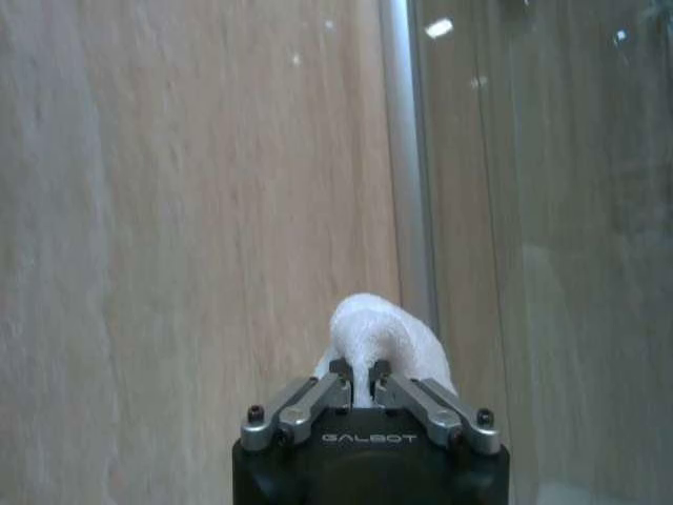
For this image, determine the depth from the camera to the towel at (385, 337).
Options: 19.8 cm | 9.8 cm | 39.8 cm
19.8 cm

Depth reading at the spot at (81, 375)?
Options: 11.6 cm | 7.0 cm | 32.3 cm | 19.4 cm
19.4 cm

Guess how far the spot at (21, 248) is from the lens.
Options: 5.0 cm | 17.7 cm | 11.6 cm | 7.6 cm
17.7 cm

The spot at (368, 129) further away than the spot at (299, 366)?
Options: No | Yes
Yes

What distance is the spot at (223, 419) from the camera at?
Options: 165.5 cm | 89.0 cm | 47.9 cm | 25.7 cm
25.7 cm

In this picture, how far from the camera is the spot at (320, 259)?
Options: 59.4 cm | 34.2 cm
34.2 cm

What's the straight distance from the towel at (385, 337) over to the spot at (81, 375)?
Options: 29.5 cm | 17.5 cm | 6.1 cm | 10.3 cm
17.5 cm

